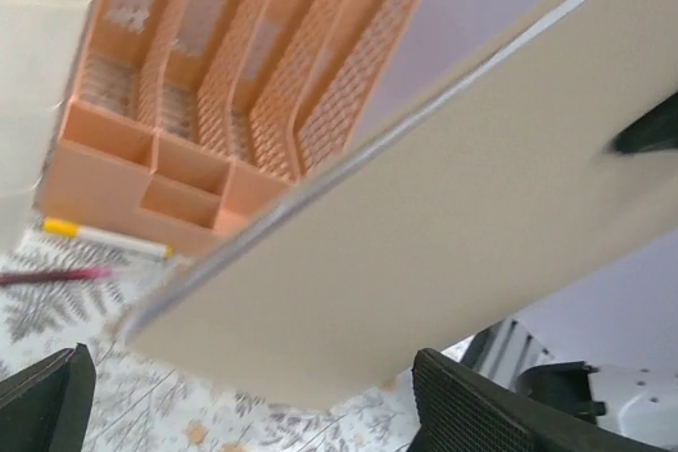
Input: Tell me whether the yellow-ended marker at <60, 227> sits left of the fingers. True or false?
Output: True.
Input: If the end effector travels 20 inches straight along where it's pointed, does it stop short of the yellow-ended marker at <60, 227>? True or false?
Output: False.
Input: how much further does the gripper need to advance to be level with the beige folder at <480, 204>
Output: Approx. 0.131 meters.
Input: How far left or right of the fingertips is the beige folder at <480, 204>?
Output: 0.116 meters right.
